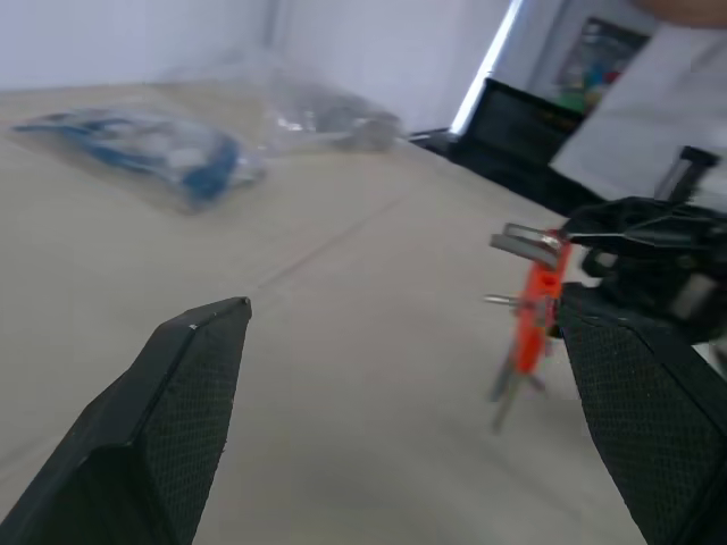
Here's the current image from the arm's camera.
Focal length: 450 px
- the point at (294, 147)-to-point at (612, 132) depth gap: 0.263 m.
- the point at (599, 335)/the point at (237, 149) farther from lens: The point at (237, 149).
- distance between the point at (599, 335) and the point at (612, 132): 0.946 m.
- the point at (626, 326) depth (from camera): 0.077 m.
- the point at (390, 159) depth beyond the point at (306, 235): 0.275 m.
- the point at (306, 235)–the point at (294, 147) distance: 0.220 m.
